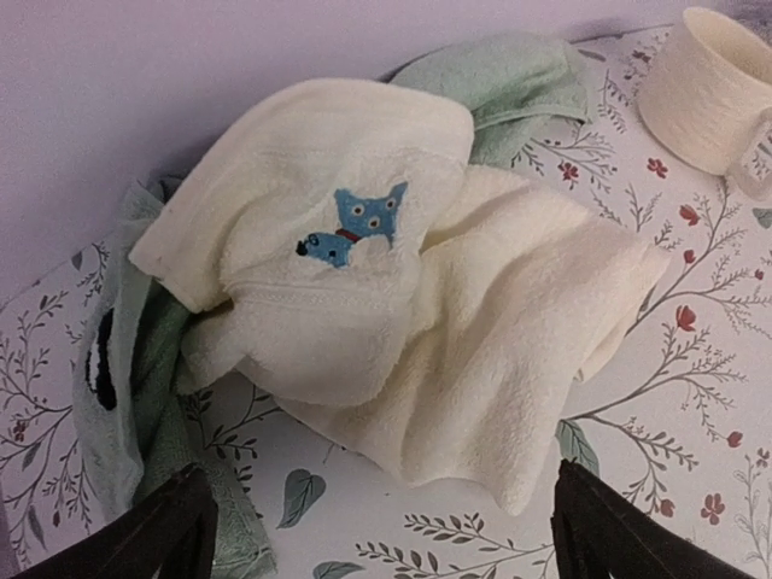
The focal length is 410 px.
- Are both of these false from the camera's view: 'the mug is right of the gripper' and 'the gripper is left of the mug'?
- No.
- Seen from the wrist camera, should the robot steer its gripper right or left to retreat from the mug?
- Left.
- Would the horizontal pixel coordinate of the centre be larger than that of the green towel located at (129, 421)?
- Yes.
